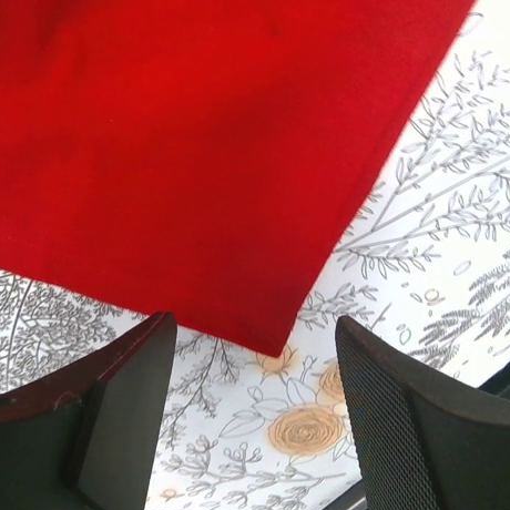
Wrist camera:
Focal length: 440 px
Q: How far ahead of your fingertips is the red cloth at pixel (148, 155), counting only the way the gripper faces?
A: 4.0 centimeters
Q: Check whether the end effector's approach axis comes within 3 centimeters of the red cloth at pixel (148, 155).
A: no
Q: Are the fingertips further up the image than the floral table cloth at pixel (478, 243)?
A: no
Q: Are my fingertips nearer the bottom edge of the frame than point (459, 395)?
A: no
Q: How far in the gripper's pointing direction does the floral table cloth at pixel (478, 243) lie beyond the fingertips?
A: 3.7 centimeters
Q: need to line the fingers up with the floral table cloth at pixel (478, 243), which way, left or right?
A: right
